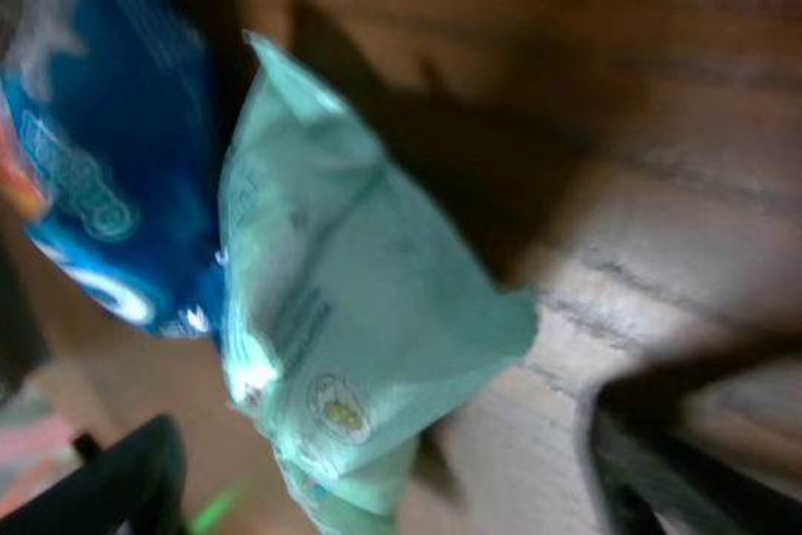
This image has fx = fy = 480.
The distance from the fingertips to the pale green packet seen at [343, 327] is 0.027 m.
